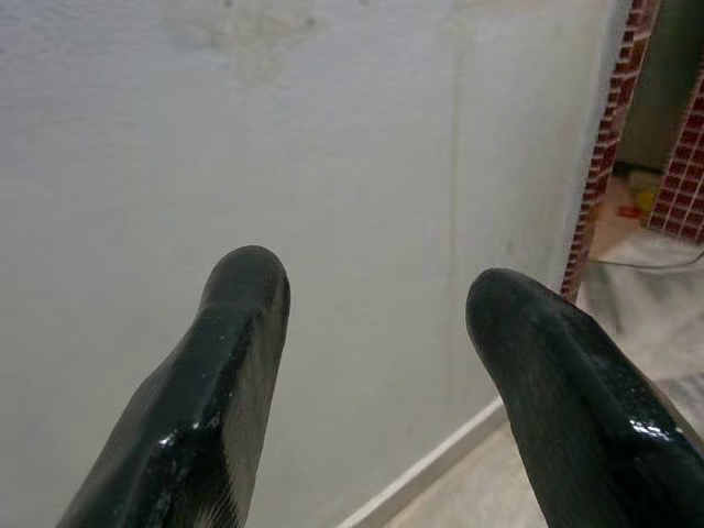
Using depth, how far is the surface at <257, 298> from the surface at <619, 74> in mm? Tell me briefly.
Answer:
~784 mm
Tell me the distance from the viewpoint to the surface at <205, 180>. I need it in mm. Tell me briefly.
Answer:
I'd estimate 403 mm.
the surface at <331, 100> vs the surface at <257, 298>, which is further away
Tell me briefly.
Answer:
Probably the surface at <331, 100>.
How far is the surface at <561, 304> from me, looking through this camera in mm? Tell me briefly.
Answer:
I'd estimate 82 mm.
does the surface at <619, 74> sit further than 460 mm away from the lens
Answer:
yes
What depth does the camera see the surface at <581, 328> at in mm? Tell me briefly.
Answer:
73 mm.
